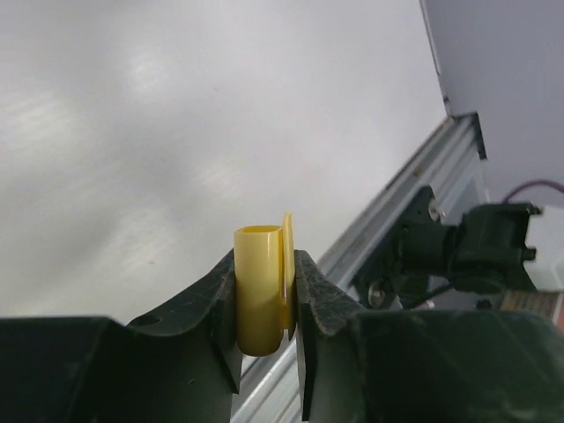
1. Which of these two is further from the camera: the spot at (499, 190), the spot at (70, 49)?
the spot at (499, 190)
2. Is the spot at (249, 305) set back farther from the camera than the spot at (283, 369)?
no
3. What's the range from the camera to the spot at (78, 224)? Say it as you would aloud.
one hundred ninety-seven millimetres
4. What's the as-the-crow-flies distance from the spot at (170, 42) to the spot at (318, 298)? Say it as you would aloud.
two hundred fourteen millimetres
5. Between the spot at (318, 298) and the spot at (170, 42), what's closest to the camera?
the spot at (318, 298)
